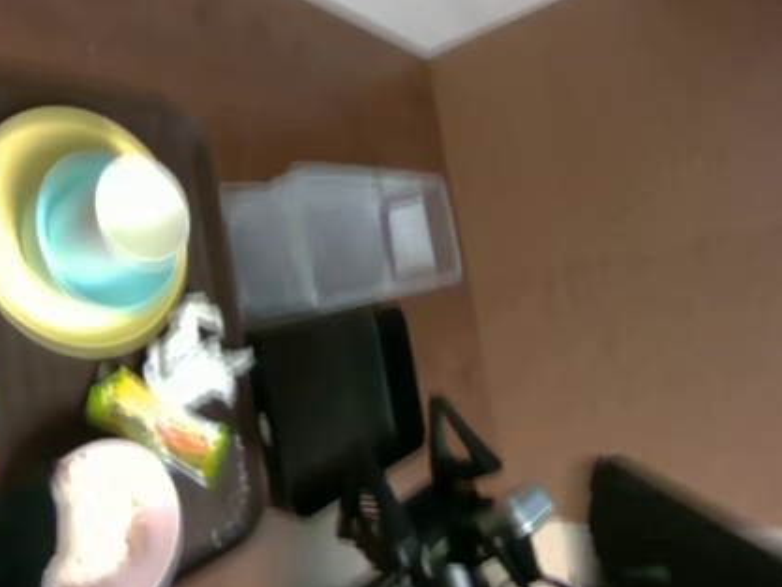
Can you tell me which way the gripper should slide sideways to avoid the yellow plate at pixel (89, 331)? Right.
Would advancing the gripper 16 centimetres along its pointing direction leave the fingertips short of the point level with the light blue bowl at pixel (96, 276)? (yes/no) Yes.
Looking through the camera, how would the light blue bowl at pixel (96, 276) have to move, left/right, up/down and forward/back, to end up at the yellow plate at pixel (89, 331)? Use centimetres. Left 1.5 centimetres, down 4.2 centimetres, forward 2.6 centimetres.
